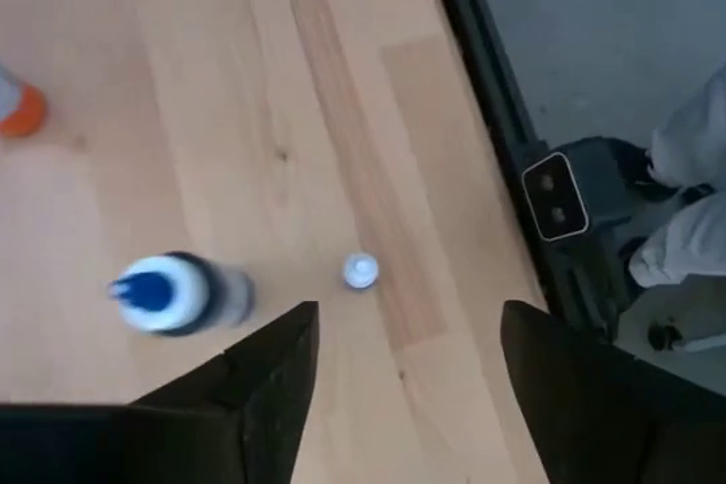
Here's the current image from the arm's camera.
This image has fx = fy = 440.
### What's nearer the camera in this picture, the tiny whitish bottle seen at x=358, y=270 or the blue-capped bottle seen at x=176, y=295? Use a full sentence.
In the depth comparison of the tiny whitish bottle seen at x=358, y=270 and the blue-capped bottle seen at x=176, y=295, the closer one is the blue-capped bottle.

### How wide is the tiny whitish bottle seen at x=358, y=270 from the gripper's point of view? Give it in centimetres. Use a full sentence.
The estimated width of the tiny whitish bottle seen at x=358, y=270 is 1.7cm.

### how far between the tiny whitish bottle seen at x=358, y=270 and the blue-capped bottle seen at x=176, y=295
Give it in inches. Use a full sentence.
The blue-capped bottle seen at x=176, y=295 lies at a distance from the tiny whitish bottle seen at x=358, y=270 of about 3.6in.

